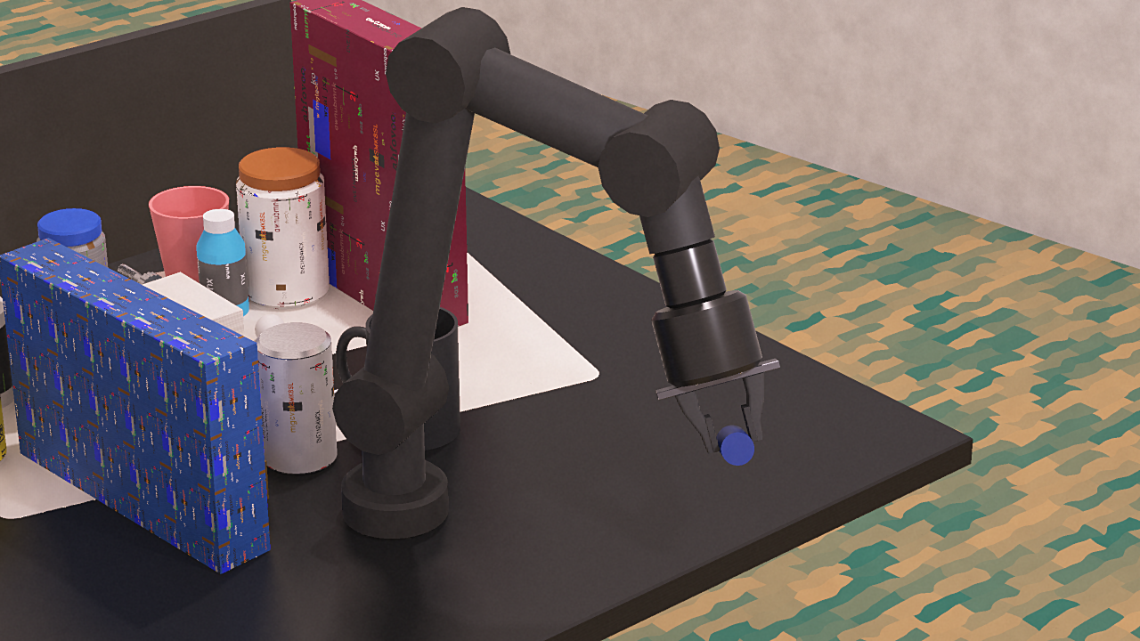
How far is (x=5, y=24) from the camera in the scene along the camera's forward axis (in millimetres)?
5625

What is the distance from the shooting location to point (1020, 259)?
14.840ft

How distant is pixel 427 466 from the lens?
7.138ft

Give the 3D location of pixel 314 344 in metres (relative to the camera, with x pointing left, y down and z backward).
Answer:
(0.220, 0.021, -2.188)

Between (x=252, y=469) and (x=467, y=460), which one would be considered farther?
(x=467, y=460)

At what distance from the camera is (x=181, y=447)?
2065 mm

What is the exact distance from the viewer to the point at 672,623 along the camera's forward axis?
348.2cm

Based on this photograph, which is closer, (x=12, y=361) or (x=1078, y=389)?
(x=12, y=361)

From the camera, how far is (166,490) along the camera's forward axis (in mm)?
2105

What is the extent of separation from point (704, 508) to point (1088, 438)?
1.893 meters

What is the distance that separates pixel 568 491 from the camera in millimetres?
2205

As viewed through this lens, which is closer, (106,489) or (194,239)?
(106,489)

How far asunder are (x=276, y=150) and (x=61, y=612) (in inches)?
25.17

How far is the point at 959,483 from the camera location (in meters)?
3.818

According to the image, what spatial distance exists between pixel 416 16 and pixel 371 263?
10.203 ft

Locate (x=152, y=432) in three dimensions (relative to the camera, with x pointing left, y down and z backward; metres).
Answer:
(0.343, 0.092, -2.089)

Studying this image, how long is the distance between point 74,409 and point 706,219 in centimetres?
59.1
